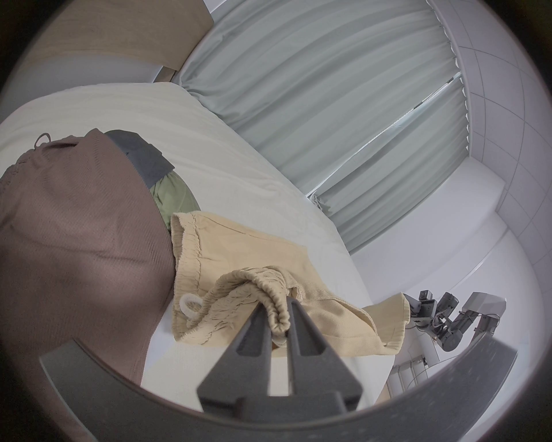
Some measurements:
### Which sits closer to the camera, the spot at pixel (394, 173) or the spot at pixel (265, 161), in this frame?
The spot at pixel (265, 161).

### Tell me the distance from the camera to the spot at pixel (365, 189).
1.423 m.

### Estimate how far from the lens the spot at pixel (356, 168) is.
1.253 m.

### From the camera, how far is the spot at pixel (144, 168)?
0.173 m.

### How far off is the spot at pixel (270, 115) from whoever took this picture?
0.922 m.

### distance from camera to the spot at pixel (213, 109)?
0.804 m.

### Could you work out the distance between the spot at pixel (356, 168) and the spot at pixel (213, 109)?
1.278 m.

